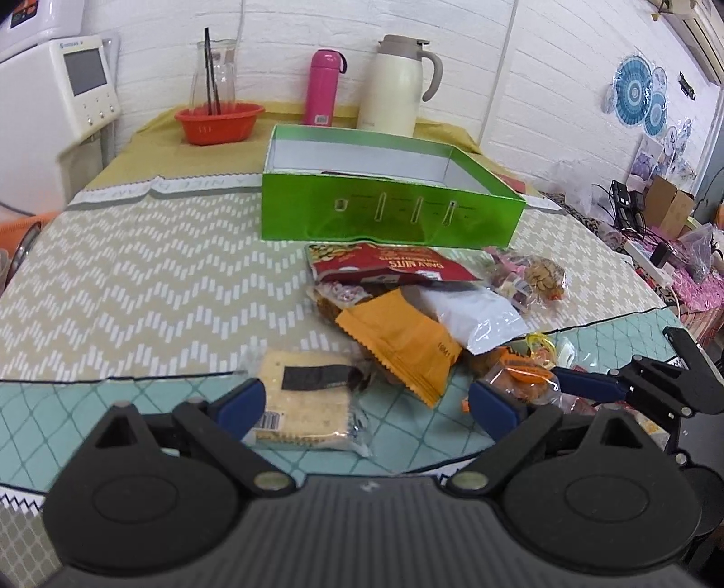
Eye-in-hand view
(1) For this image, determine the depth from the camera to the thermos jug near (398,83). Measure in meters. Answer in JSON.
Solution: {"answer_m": 0.600}
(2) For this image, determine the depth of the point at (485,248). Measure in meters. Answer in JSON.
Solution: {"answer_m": 0.343}
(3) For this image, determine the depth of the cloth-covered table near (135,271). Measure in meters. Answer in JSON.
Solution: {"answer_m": 0.241}
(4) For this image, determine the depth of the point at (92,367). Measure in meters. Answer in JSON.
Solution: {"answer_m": 0.165}
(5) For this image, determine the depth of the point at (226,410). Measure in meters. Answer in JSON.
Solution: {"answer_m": 0.101}
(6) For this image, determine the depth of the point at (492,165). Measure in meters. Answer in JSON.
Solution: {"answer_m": 0.739}
